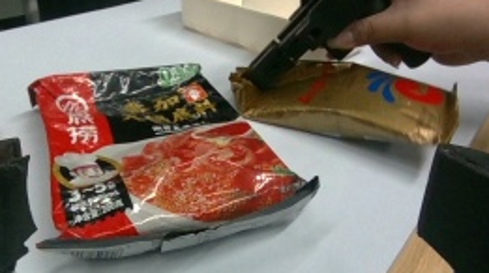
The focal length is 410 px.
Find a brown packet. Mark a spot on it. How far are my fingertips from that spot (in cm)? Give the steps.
Where the fingertips would meet: pixel (220, 169), depth ≈ 11.4 cm
Brown packet: pixel (332, 100), depth ≈ 33.2 cm
Ahead = object depth - fingertip depth = 33.2 - 11.4 = 21.8 cm
Right of the fingertips ≈ 11.0 cm
Down from the fingertips ≈ -4.2 cm
Distance = √(ahead² + right² + down²) = √(21.8² + 11.0² + (-4.2)²) = 24.8 cm
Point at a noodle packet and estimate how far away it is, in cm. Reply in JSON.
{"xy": [169, 178], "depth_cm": 21.7}
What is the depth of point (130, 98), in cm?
34.1
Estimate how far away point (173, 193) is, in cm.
21.0
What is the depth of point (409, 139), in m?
0.29
